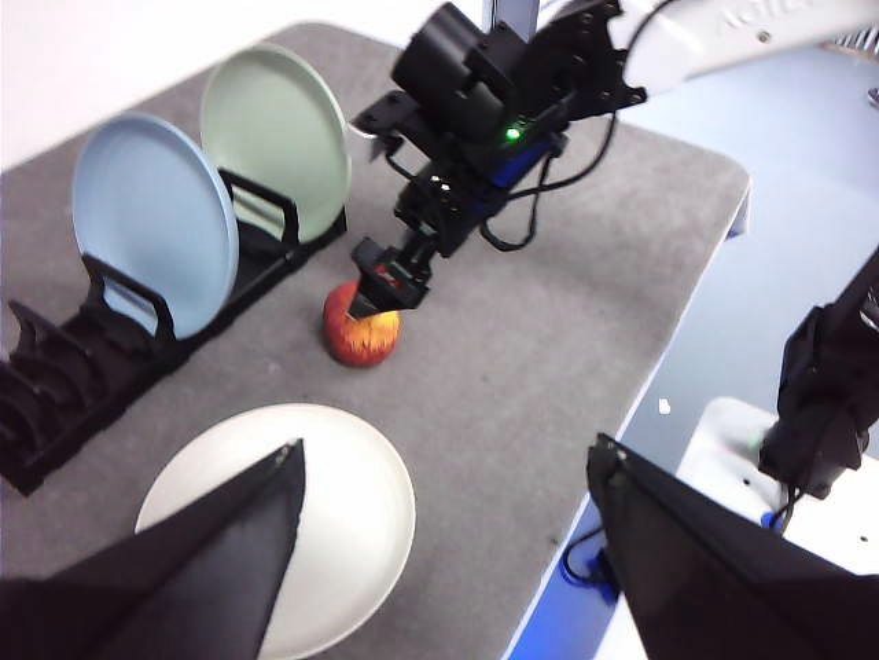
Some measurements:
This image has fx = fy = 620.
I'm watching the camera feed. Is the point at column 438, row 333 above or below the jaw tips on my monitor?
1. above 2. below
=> 1
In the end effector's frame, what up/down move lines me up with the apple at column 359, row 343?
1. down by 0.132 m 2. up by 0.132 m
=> 1
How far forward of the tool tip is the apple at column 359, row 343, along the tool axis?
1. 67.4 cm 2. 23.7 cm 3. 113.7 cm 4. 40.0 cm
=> 4
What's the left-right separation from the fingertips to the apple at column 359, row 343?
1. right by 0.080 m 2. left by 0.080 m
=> 2
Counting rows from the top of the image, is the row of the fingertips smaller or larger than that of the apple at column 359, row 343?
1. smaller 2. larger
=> 2
